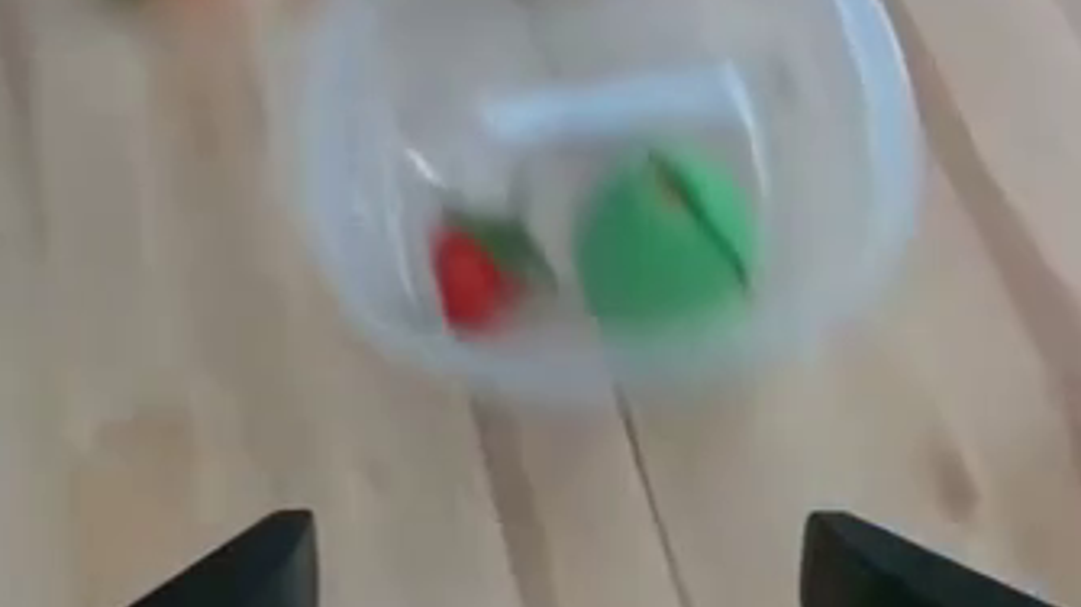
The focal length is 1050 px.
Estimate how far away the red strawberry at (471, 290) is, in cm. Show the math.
Actual size: about 3.2 cm
Opposite edges: (432, 252), (501, 320)
Size in the image = sqrt((501 - 432)^2 + (320 - 252)^2) = 97 px
Depth = focal length * actual size / size in the image = 1050 * 3.2 / 97 = 34.6 cm
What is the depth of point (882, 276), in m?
0.32
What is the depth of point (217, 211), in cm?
36.5
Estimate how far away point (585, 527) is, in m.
0.31
